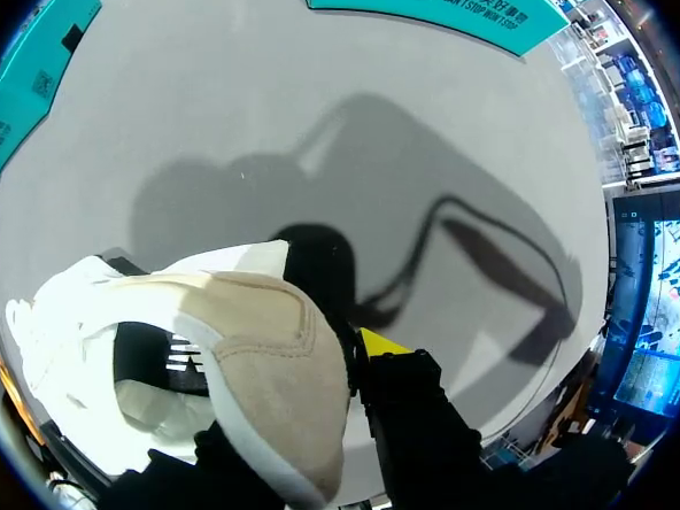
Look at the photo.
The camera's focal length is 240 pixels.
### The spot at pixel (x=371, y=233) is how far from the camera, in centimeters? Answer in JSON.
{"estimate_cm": 18.5}

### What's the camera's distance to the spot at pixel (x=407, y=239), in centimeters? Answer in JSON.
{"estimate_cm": 19.1}

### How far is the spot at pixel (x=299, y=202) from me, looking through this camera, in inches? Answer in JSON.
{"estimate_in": 6.8}

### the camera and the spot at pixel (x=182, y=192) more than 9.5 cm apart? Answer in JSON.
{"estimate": true}

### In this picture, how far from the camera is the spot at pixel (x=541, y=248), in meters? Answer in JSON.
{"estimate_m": 0.228}

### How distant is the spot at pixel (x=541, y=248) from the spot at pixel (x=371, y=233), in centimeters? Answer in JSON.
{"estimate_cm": 23.3}

